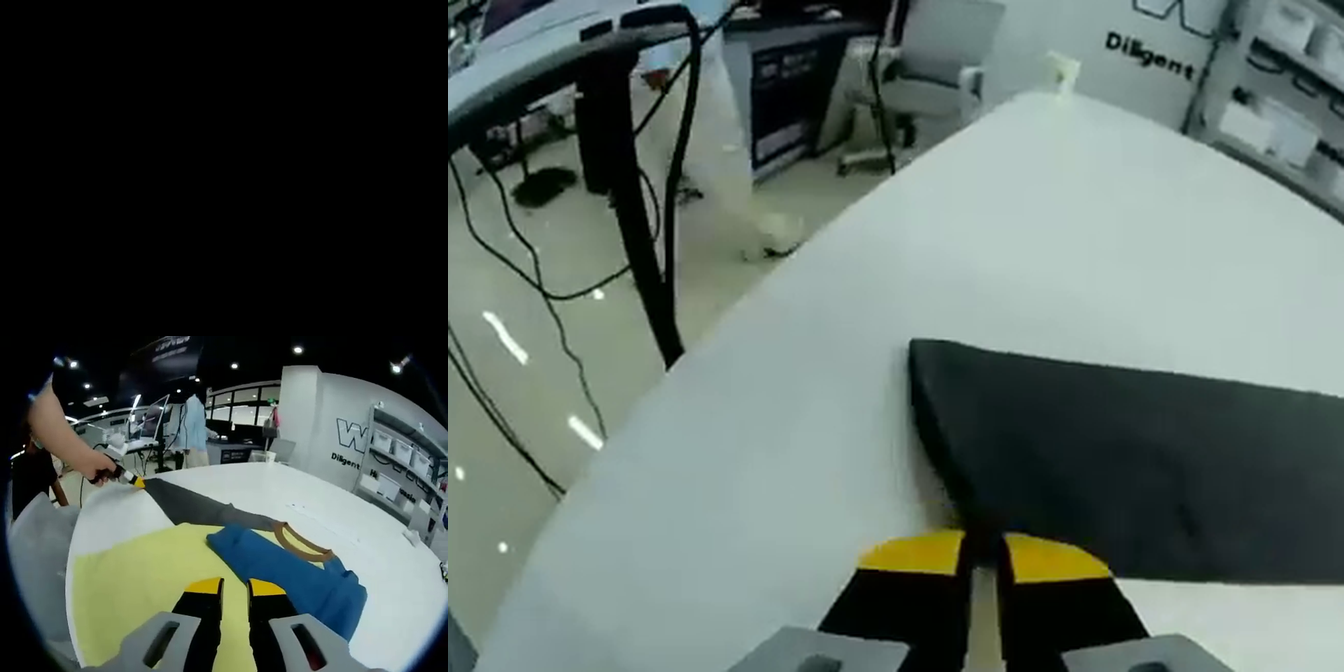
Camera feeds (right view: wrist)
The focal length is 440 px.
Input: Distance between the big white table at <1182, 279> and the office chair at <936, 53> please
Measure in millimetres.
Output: Straight line: 2054mm.
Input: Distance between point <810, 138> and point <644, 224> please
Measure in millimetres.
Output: Straight line: 1876mm.
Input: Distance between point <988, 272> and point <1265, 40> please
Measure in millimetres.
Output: Straight line: 2024mm.
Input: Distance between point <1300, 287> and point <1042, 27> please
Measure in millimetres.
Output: Straight line: 2318mm.
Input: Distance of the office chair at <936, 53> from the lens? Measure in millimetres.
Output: The camera is 1811mm from the office chair at <936, 53>.
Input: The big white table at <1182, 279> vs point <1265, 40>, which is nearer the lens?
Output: Closer: the big white table at <1182, 279>
